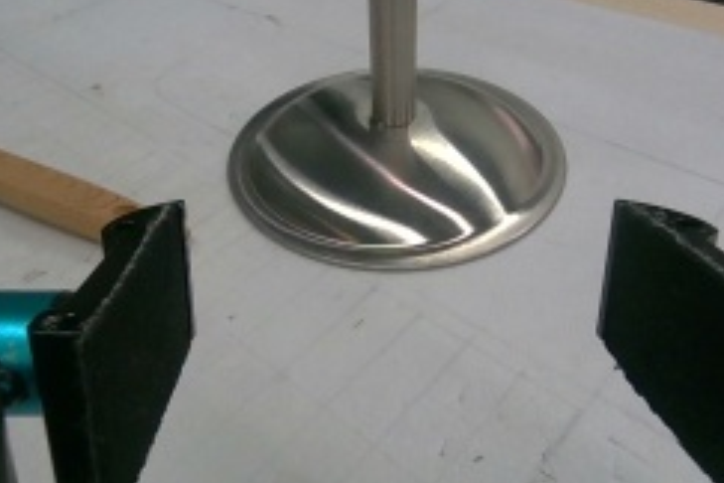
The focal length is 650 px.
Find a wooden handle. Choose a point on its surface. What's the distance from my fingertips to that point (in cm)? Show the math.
Where the fingertips would meet: at (380, 270), depth ≈ 11.2 cm
Wooden handle: at (49, 195), depth ≈ 26.0 cm
Ahead = object depth − fingertip depth = 26.0 − 11.2 = 14.8 cm
Right of the fingertips ≈ -12.1 cm
Down from the fingertips ≈ -1.9 cm
Distance = √(ahead² + right² + down²) = √(14.8² + (-12.1)² + (-1.9)²) = 19.2 cm
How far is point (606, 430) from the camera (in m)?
0.180
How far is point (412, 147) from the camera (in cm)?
27.1
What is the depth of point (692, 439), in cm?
8.2
